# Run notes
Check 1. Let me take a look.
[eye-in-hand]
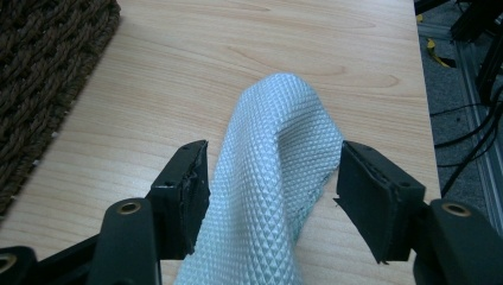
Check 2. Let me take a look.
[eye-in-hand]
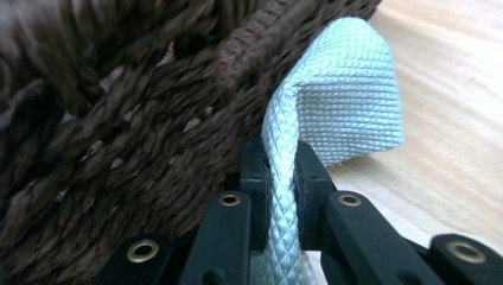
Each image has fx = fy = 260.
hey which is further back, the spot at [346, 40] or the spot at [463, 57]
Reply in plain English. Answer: Between the spot at [346, 40] and the spot at [463, 57], the object deeper in the scene is the spot at [463, 57].
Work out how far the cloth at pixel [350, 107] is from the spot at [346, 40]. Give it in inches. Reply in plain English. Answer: The estimated distance from the spot at [346, 40] to the cloth at pixel [350, 107] is 1.0 in.
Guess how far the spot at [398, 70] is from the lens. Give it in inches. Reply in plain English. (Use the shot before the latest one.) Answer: From the lens, the spot at [398, 70] is about 8.2 in away.
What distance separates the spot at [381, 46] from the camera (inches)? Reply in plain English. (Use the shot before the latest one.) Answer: The distance from the camera to the spot at [381, 46] comes out to 8.8 in.
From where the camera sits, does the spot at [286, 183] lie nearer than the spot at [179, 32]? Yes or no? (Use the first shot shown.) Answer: yes
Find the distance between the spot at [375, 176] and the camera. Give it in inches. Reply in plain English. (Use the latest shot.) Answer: From where the picture was taken, the spot at [375, 176] is about 5.8 in away.
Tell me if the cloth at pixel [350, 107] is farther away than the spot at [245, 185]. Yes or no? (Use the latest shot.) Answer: yes
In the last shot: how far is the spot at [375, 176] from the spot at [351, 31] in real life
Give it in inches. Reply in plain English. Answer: The segment joining the spot at [351, 31] and the spot at [375, 176] has a length of 3.3 in.
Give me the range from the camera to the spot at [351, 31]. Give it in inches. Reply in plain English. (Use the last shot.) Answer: The estimated depth of the spot at [351, 31] from the camera is 3.9 in.
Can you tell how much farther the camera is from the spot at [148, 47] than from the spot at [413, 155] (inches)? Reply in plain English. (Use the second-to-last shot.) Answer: Compared with the spot at [413, 155], the spot at [148, 47] is farther from the lens by 1.6 in.
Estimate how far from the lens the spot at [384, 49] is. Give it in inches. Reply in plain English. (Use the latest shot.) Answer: The picture puts the spot at [384, 49] at a depth of 3.8 in.
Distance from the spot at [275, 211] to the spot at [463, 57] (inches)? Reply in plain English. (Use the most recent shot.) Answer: A straight line from the spot at [463, 57] to the spot at [275, 211] would be 7.3 in long.
